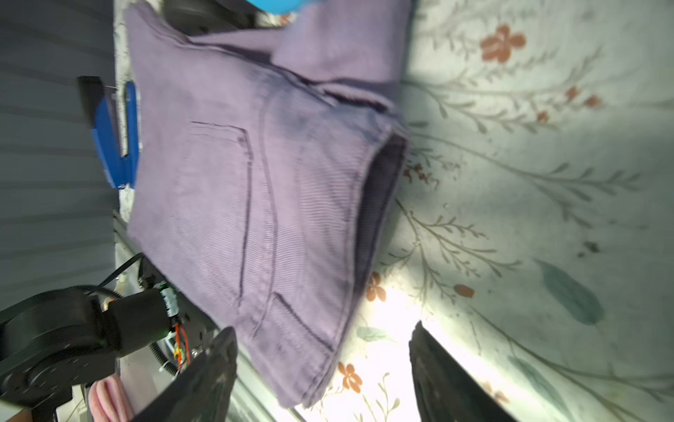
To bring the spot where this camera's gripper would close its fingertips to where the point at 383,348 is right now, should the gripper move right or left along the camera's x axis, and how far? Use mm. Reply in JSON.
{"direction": "right", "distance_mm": 35}

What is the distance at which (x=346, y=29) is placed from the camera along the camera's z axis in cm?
10.9

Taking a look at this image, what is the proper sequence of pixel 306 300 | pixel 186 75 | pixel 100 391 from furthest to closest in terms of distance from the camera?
1. pixel 100 391
2. pixel 186 75
3. pixel 306 300

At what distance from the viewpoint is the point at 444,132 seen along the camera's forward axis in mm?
111

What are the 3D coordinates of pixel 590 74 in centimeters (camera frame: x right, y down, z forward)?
(9.3, -4.3, 8.2)

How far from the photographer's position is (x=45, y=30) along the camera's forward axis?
373 millimetres

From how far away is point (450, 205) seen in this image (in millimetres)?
112

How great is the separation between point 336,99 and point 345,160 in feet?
0.126

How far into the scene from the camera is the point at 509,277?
0.100m

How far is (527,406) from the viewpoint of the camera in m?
0.100

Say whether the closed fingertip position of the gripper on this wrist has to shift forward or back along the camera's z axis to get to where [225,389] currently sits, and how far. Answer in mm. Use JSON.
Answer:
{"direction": "back", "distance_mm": 17}

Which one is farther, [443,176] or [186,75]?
[186,75]

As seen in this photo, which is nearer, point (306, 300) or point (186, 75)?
point (306, 300)

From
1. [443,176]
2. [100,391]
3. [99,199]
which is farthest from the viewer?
[100,391]

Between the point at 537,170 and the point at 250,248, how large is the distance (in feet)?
0.524

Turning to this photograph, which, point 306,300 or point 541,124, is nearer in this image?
point 541,124

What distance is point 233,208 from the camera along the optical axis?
6.70 inches

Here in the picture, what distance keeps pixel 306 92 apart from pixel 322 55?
0.019m

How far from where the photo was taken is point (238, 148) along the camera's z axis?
154 millimetres

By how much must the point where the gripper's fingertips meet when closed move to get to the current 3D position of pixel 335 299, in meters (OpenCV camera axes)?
(0.006, -0.005, 0.027)

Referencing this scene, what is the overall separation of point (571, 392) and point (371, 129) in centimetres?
12.2

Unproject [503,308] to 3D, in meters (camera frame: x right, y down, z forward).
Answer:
(0.077, 0.042, 0.102)

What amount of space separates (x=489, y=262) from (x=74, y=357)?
0.344 meters

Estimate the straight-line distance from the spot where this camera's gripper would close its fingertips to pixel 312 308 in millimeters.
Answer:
37

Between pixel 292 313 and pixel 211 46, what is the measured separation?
0.572 ft

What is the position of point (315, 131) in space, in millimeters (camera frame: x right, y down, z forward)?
(-4, -29, 97)

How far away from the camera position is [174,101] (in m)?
0.225
